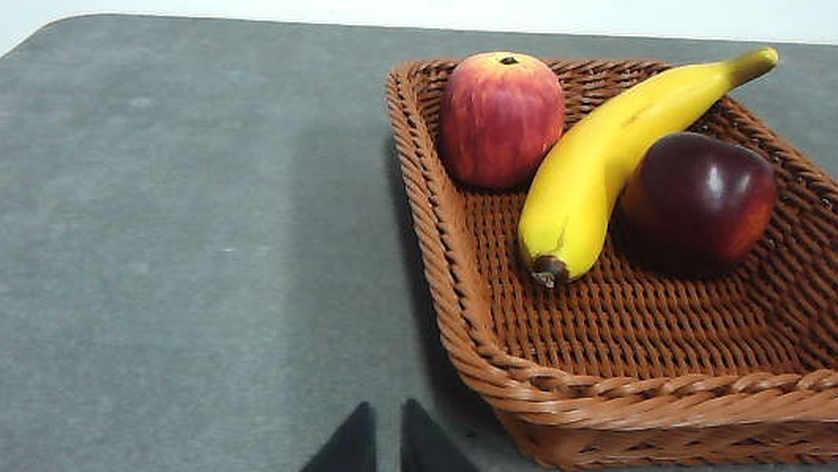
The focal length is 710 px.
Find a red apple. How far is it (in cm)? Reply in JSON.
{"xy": [501, 108], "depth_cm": 37.7}
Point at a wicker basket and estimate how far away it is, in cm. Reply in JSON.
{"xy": [586, 343], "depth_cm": 30.7}
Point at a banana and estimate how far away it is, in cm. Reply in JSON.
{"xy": [583, 174], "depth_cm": 35.3}
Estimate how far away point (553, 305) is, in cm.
32.8
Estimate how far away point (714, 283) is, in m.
0.35
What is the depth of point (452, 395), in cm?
28.8
